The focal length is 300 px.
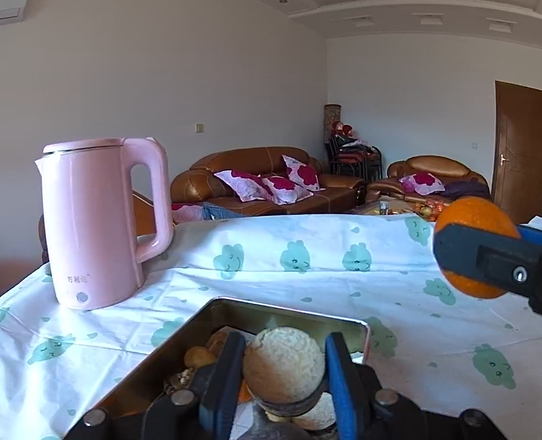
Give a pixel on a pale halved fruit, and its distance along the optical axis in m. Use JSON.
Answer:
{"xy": [285, 366], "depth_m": 0.100}

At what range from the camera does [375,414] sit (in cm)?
6.6

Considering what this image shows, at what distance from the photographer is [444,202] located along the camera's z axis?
2711 millimetres

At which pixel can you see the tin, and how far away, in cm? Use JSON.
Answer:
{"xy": [357, 322], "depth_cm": 22.9}

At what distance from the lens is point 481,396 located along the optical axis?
17.2cm

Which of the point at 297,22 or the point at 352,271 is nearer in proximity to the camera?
the point at 352,271

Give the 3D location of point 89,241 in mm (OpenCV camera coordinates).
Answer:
(-229, 19, 327)

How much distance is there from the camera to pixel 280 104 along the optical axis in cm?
363.2

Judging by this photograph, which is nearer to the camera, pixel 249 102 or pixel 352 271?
pixel 352 271

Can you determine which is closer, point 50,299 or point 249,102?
point 50,299

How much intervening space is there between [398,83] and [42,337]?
471.8cm

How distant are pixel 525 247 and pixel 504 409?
0.20 metres

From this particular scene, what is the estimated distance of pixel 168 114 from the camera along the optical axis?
244.3 cm

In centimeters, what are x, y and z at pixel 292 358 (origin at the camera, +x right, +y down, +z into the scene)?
(0.8, 5.1, 10.2)

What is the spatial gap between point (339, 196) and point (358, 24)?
2.79m

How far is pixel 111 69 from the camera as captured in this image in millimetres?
1929

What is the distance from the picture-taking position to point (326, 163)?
435.1 cm

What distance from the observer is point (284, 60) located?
3.59m

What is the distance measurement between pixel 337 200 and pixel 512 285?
2.97 metres
